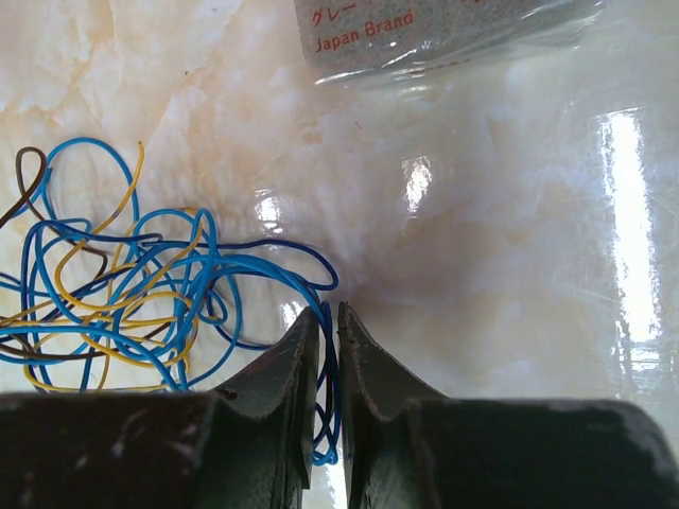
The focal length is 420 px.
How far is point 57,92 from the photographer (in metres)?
0.176

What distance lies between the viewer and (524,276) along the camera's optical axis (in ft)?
0.414

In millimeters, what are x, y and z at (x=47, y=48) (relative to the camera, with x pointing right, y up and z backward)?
(-122, 88, -172)

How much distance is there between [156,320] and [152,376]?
36 mm

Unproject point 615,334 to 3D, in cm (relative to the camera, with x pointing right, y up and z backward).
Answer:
(8.1, -2.2, -12.1)

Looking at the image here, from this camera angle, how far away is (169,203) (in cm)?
16.9

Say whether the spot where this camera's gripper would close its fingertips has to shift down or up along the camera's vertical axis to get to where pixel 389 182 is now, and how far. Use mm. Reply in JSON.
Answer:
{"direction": "up", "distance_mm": 44}

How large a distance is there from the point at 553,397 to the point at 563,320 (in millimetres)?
26

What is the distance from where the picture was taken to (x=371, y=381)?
83 mm

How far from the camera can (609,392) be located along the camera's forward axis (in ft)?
0.411

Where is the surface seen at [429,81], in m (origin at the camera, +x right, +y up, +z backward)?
(0.027, 0.052, -0.122)

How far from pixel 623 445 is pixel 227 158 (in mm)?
147

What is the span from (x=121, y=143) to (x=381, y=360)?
143 mm

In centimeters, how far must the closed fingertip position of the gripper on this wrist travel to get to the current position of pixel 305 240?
2.8

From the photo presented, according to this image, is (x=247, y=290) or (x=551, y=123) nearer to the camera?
(x=551, y=123)

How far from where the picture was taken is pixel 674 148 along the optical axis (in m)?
0.105

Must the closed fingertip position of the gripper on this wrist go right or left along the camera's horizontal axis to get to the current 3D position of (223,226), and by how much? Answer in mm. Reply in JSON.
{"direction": "left", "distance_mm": 41}

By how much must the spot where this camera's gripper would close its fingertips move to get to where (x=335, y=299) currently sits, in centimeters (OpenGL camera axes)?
(0.2, 0.5, -0.3)

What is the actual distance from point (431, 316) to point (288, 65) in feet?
0.316

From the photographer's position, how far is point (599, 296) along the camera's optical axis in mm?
120

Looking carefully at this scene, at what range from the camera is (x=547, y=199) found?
119 millimetres

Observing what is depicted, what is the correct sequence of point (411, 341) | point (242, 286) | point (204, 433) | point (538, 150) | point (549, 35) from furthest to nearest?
1. point (242, 286)
2. point (411, 341)
3. point (538, 150)
4. point (549, 35)
5. point (204, 433)

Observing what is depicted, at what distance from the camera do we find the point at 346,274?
14.8 centimetres

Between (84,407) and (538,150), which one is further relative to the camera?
(538,150)

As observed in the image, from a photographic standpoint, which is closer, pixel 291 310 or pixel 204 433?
pixel 204 433

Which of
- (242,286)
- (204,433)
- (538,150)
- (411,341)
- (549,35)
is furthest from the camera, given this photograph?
(242,286)
